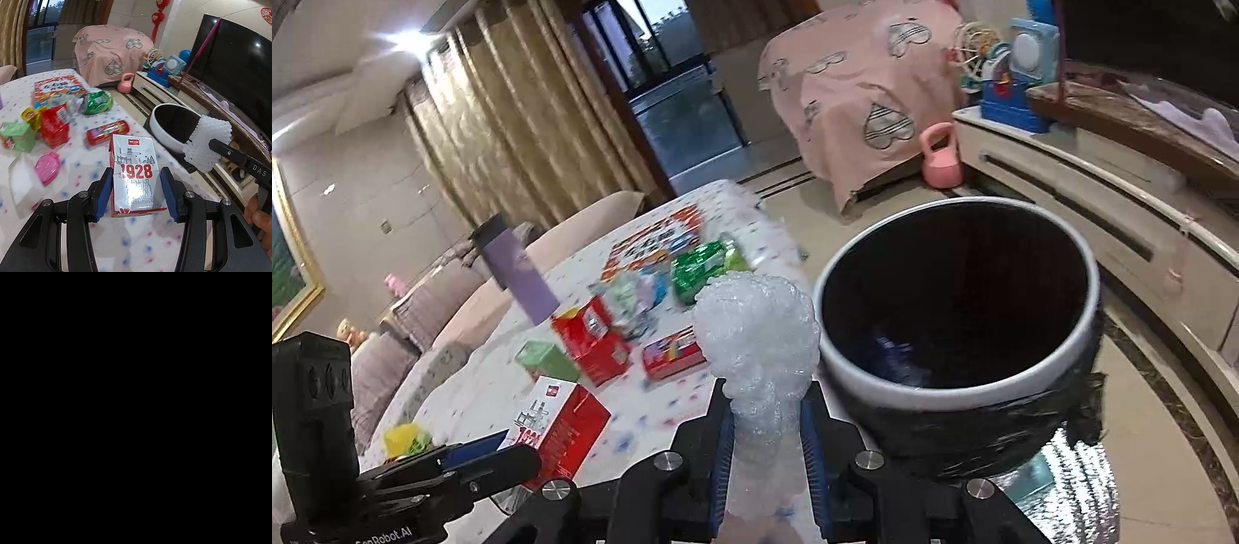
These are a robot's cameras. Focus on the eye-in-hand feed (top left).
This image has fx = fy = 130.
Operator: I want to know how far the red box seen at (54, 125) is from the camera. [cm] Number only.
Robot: 19.7
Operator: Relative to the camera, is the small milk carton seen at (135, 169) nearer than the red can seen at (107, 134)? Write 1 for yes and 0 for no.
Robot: 1
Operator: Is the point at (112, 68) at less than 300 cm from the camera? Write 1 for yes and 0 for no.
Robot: 1
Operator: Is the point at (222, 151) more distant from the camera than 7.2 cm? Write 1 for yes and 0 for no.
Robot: 1
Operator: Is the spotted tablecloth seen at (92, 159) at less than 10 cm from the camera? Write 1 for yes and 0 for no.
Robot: 0
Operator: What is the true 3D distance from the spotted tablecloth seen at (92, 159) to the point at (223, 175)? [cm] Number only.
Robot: 100.1
